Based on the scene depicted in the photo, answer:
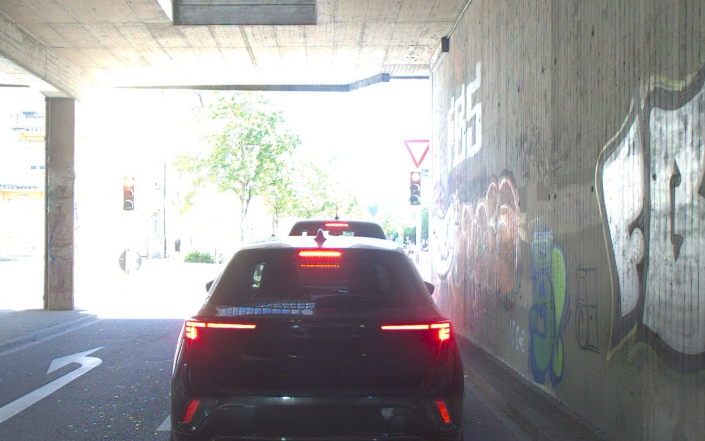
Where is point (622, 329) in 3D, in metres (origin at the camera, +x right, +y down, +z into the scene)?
(2.02, 0.78, 5.80)

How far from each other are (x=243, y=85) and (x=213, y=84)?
709 mm

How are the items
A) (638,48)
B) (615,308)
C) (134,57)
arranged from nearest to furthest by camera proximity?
(638,48), (615,308), (134,57)

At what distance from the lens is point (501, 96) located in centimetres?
973

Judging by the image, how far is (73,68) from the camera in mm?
15276

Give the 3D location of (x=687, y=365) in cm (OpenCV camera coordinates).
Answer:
(205, 84, 472)

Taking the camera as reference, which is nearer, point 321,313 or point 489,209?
point 321,313

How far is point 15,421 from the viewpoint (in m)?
6.51

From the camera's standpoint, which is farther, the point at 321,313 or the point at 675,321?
the point at 675,321

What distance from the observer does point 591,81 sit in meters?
6.51

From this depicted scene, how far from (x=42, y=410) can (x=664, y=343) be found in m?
5.23

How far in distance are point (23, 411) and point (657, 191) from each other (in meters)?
5.52

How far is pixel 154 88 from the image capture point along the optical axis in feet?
57.6

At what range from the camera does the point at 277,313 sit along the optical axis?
4351 millimetres

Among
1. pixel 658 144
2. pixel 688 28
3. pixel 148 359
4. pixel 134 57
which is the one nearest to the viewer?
pixel 688 28

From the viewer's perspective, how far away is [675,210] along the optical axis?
495 centimetres

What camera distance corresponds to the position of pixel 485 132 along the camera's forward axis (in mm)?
10705

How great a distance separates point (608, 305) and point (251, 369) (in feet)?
10.2

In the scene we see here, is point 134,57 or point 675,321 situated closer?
point 675,321

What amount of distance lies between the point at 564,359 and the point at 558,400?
0.36 metres

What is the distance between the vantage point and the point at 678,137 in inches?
193

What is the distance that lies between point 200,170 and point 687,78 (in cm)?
5256

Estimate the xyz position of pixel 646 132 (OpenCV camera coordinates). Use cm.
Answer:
(205, -59, 541)
